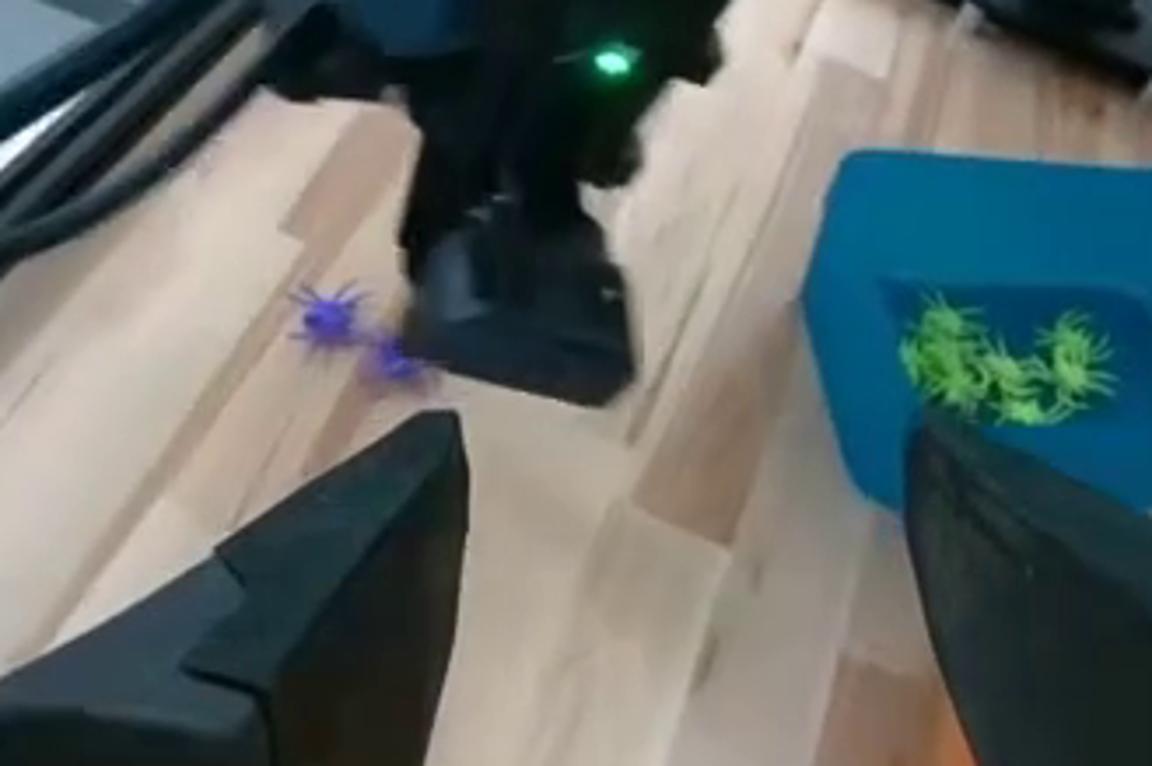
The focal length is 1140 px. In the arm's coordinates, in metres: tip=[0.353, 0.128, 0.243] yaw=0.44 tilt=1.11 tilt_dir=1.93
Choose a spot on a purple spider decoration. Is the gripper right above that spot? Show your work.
Purple spider decoration: pixel (327, 330)
Going straight down, the gripper lands: below the picture
Offset right in the picture ≈ -0.072 m
Offset up in the picture ≈ 0.209 m
Picture right, in the arm's axes = (cos(yaw), sin(yaw)) = (cos(0.44), sin(0.44)) = (0.905, 0.426)
Picture up, in the arm's axes = (-sin(yaw), cos(yaw)) = (-0.426, 0.905)
Move = offset right × picture right + offset up × picture up = -0.072 × (0.905, 0.426) + 0.209 × (-0.426, 0.905) = (-0.154, 0.158) m
New position = tip + move = (0.353, 0.128) + (-0.154, 0.158) = (0.199, 0.286) m
Distance to move = √((-0.154)² + 0.158²) = 0.221 m
Lined up (within 0.02 m)? 0.221 ≥ 0.02, so no
